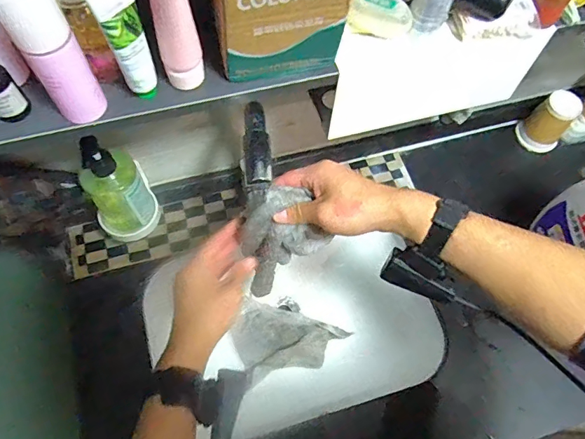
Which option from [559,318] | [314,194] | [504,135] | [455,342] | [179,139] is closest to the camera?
[559,318]

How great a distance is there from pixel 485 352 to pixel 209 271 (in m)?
0.437

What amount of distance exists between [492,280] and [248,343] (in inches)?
18.90

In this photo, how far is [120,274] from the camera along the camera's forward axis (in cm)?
68.1

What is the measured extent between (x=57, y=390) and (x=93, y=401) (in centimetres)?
4.9

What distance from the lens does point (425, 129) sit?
762 millimetres

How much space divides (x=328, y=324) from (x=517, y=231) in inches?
17.86

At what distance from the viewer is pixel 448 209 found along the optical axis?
41.1 cm

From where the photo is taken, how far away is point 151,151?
2.055 ft

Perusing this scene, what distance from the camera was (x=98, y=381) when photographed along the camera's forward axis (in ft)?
1.965

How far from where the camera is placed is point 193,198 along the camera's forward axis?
28.41 inches

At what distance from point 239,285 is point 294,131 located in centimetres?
27.8

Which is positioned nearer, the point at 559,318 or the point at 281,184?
the point at 559,318

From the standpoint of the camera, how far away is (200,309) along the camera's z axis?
1.569 feet

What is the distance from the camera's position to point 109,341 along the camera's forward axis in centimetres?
63.2

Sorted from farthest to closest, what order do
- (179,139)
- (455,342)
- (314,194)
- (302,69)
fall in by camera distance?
(455,342) → (179,139) → (314,194) → (302,69)

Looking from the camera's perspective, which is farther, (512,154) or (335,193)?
(512,154)

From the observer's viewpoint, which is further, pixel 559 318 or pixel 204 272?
pixel 204 272

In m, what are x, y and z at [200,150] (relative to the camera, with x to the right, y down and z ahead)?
(-0.137, -0.103, 0.651)

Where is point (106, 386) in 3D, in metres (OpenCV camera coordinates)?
(-0.256, 0.230, 0.597)

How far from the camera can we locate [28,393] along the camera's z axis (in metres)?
0.525

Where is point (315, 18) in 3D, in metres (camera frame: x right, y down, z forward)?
(0.018, -0.161, 0.352)

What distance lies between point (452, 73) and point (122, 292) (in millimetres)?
557
